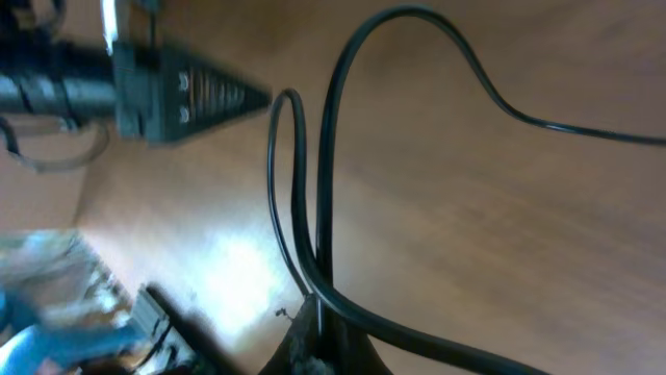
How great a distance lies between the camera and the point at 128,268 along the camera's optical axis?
24.82 inches

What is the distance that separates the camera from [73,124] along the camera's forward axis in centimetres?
23.8

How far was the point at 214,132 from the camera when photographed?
20.56 inches

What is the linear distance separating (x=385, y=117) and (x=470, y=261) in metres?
0.17

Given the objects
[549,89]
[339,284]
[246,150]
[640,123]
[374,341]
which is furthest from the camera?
[246,150]

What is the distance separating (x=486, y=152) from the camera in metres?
0.31

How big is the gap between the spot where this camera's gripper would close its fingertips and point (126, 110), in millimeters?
203

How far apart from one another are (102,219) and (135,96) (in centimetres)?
61.0

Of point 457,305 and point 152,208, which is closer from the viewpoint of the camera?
point 457,305

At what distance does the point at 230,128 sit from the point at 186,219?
16.6cm

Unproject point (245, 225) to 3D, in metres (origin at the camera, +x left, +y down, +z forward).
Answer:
(0.118, 0.054, 0.470)

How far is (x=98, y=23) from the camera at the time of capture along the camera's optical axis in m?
0.69

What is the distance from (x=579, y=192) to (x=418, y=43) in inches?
8.09

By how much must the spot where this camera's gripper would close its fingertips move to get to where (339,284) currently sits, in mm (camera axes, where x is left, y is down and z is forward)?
(-11, 75, 284)

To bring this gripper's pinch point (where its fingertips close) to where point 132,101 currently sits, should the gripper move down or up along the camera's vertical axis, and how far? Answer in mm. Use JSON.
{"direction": "up", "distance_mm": 90}

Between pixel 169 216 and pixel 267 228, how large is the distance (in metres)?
0.23

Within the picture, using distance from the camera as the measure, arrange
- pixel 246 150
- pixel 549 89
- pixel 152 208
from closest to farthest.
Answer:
pixel 549 89
pixel 246 150
pixel 152 208

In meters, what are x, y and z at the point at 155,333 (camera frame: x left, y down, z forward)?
(0.269, 0.227, 0.517)

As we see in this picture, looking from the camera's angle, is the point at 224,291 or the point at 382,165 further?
the point at 224,291

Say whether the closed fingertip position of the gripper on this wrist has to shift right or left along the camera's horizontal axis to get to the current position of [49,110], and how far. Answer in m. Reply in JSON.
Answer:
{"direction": "left", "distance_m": 0.189}

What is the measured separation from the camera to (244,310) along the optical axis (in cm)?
45.7

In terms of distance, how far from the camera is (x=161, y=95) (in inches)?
8.33

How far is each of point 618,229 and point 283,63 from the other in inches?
15.74

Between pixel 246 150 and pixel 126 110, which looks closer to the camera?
pixel 126 110

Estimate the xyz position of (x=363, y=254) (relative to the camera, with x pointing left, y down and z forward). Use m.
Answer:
(-0.036, 0.074, 0.367)

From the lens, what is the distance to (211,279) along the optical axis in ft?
1.64

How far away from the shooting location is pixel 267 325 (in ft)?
1.42
